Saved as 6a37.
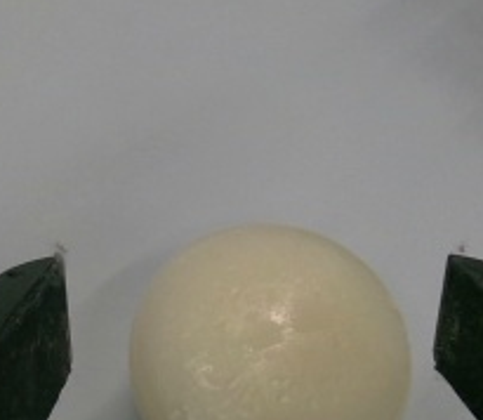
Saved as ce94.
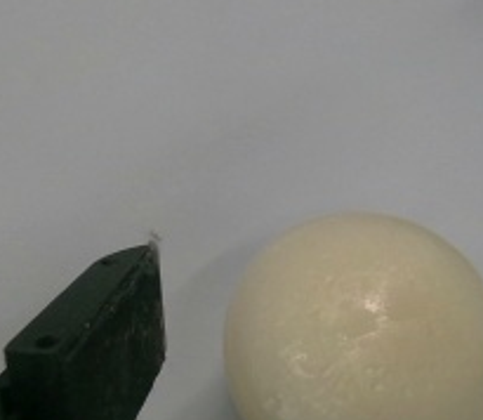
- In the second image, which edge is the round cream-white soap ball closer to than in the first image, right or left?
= right
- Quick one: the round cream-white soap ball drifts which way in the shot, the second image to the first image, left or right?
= left
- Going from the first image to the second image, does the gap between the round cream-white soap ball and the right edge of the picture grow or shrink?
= shrink
